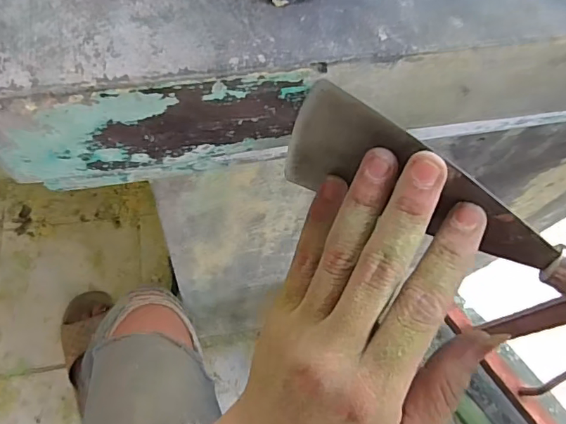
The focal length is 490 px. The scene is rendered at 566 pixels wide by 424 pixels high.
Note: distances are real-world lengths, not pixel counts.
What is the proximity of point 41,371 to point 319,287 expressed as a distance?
36.36 inches

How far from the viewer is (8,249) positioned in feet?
3.448

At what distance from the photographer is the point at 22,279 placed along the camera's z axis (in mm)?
1030

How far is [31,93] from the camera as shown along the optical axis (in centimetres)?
16.4

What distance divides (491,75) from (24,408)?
1014 mm

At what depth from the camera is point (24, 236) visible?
1.061m

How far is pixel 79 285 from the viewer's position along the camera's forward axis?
1.021 meters

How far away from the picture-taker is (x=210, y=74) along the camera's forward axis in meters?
0.177

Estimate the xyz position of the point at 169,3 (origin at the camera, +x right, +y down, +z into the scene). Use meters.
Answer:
(-0.047, -0.085, 0.184)

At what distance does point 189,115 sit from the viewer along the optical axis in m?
0.197

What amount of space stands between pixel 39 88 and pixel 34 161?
50 mm

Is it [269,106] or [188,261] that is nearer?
[269,106]

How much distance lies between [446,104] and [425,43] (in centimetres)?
5.3

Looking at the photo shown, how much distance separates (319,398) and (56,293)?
94.7 centimetres

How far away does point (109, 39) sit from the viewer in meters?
0.175

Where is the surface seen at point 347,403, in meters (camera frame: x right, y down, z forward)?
(0.024, 0.072, 0.205)

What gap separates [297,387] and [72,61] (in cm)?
15.9

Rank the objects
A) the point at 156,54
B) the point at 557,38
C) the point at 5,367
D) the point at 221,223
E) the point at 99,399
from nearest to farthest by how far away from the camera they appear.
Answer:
the point at 156,54 < the point at 557,38 < the point at 221,223 < the point at 99,399 < the point at 5,367

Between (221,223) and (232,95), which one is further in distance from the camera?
(221,223)

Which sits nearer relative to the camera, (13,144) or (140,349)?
(13,144)

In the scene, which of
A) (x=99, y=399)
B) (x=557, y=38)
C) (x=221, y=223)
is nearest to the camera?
(x=557, y=38)

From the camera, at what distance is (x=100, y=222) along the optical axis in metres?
1.066

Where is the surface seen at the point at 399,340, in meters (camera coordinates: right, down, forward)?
(0.043, 0.047, 0.200)
